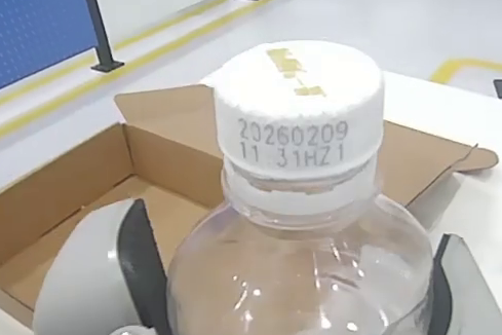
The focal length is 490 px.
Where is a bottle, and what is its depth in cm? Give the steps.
Location: (298, 292)
Edge pixels: (168, 291), (428, 305)
Span in pixels = sqrt((428 - 168)^2 + (305 - 291)^2) = 260 px
Physical span ≈ 5.9 cm
Depth = focal length * physical span / span in pixels = 490 * 5.9 / 260 = 11.1 cm
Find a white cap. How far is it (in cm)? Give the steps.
Location: (298, 111)
Edge pixels: (216, 110), (382, 110)
Span in pixels = 382 - 216 = 166 px
Physical span ≈ 3.0 cm
Depth = focal length * physical span / span in pixels = 490 * 3.0 / 166 = 8.9 cm
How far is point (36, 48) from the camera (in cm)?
236.1
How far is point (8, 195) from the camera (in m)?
0.445
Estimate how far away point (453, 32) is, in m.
2.885
